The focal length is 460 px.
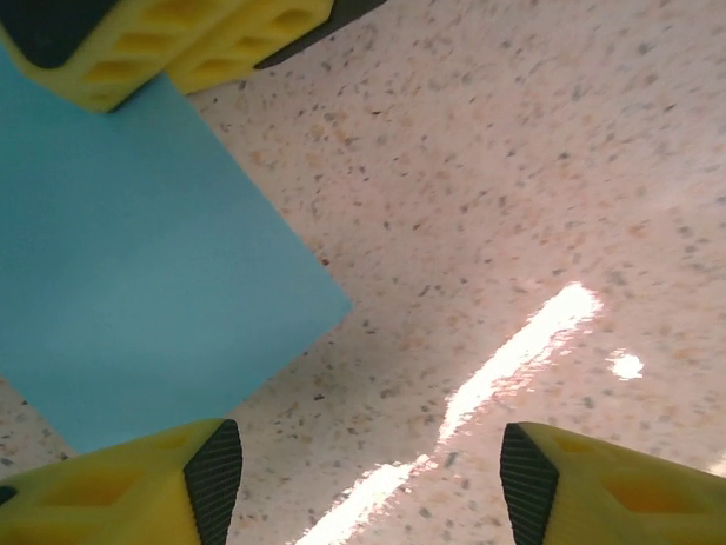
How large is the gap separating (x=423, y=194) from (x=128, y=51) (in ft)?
0.289

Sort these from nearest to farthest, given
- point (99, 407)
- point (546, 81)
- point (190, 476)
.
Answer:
point (190, 476)
point (99, 407)
point (546, 81)

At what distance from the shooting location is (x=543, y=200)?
147 millimetres

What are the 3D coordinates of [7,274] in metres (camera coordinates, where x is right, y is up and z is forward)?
(-0.096, -0.001, 0.123)

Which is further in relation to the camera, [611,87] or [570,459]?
[611,87]

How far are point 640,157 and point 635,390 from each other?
0.252 feet

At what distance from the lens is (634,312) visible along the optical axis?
149 mm

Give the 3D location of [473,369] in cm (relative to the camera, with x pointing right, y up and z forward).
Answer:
(3.5, -3.0, 14.3)

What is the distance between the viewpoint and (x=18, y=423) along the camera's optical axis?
5.09 inches

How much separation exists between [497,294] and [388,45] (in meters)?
0.085

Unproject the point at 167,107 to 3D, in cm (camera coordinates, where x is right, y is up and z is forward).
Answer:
(-4.8, 4.0, 11.2)

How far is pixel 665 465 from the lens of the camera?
2.74 inches

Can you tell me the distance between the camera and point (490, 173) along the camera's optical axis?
0.145 meters

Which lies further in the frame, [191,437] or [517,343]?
[517,343]

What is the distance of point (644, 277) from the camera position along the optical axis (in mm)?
150

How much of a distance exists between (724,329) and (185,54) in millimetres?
180

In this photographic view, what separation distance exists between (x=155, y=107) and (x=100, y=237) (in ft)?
0.124

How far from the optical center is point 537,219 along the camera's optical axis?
0.481ft

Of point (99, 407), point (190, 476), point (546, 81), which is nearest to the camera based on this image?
point (190, 476)

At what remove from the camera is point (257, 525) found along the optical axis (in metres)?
0.135

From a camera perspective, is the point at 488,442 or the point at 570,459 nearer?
the point at 570,459

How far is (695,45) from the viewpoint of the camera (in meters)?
0.154

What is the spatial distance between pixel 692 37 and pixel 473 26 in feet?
0.252
